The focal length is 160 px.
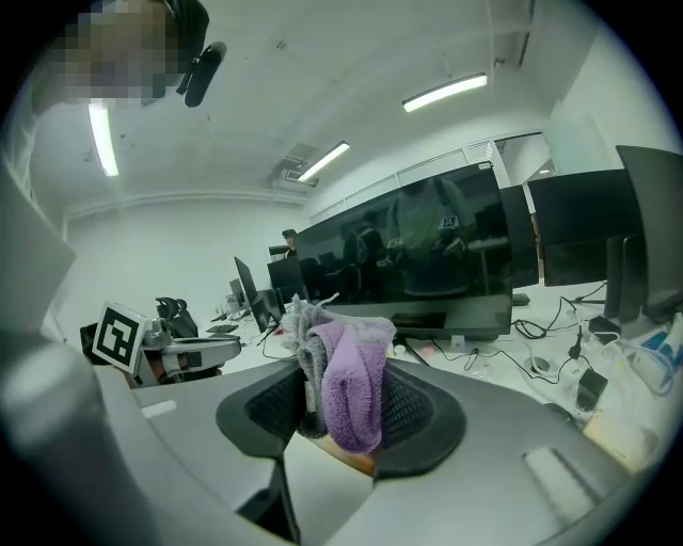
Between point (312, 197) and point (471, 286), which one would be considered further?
point (312, 197)

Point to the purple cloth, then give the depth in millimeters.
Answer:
(347, 389), 75 millimeters

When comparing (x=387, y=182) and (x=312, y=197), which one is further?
(x=312, y=197)

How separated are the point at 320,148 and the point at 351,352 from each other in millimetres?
3972

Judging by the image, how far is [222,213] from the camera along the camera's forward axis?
8.897ft

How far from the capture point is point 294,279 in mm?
1264

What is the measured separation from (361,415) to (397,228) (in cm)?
36.6

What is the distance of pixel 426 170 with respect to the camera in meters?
2.283

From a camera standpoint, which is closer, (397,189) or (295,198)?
(397,189)

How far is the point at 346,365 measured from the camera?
3.10 inches

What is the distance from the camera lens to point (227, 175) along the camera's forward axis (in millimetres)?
2654

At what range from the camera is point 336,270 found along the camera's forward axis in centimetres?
50.2

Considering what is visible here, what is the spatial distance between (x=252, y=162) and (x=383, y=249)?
12.182ft

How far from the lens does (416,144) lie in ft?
7.291

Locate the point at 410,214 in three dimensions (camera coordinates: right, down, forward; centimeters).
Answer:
(15.5, -13.8, 33.6)

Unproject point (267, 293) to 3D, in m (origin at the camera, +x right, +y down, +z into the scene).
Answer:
(-0.555, 0.136, 1.141)

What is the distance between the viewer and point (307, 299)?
2.049 feet

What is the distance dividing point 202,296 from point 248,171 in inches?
106.66
